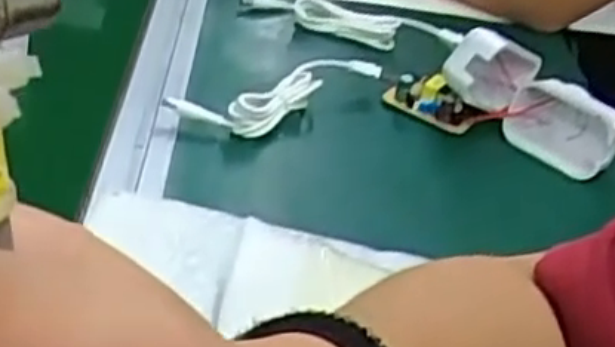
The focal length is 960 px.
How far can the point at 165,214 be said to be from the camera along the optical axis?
510 millimetres

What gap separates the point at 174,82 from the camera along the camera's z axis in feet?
2.389

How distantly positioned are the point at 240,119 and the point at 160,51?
150mm

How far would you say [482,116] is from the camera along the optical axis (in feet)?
2.249

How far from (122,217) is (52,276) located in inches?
15.33

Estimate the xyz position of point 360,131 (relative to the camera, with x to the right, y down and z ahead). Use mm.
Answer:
(35, -29, 678)

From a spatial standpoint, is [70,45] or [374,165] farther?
[70,45]

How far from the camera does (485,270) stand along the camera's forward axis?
373mm

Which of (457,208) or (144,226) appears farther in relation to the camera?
(457,208)

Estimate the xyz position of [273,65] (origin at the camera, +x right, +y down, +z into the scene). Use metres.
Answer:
(-0.026, -0.078, 0.711)

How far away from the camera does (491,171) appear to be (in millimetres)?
687

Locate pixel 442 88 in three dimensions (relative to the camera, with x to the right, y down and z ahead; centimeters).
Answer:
(9.0, -5.7, 68.5)

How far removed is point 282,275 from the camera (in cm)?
45.3

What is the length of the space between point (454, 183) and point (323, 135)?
0.313 feet

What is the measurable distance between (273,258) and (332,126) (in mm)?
219

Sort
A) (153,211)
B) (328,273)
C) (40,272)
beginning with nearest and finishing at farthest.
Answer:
1. (40,272)
2. (328,273)
3. (153,211)

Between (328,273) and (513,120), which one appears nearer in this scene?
(328,273)

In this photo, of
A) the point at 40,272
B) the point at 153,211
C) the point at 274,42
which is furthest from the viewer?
the point at 274,42

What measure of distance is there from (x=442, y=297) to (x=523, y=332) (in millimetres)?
32

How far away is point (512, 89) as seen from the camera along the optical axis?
68.6 cm

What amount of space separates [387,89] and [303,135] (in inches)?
3.43

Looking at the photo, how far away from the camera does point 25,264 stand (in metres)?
0.116

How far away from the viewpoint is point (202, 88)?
24.91 inches
